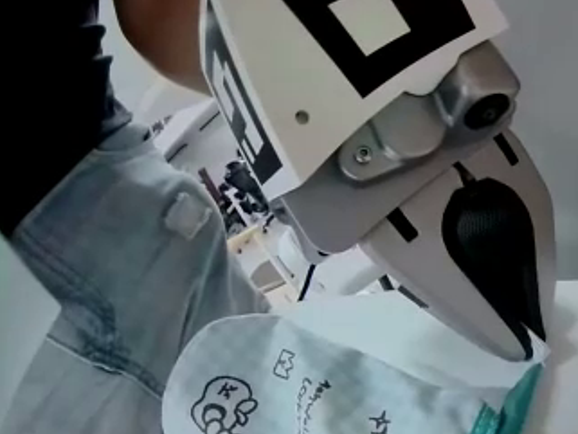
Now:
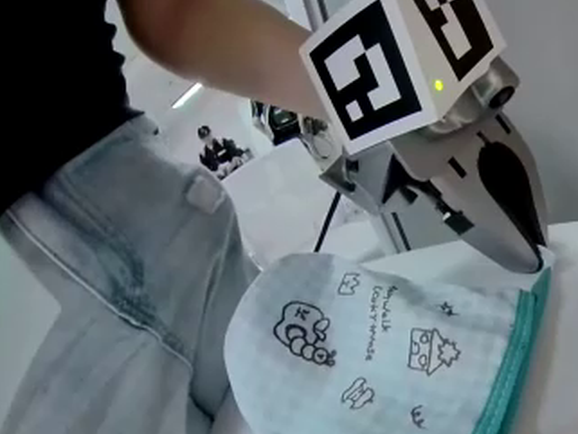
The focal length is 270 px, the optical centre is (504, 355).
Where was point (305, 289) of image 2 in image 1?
[237, 360]
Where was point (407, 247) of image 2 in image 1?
hidden
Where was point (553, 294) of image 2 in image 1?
[541, 396]
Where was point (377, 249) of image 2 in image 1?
hidden
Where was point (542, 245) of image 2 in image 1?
[535, 331]
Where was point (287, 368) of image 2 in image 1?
out of view
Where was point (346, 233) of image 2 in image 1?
hidden
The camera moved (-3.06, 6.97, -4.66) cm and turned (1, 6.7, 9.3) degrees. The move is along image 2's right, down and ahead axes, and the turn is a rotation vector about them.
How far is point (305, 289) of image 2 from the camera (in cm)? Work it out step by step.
Same point in image 1: (237, 360)
Lens distortion: too large to triangulate
Depth ≈ 14.2 cm
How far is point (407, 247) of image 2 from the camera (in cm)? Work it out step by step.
Same point in image 1: hidden, so can't triangulate
Depth ≈ 61.4 cm
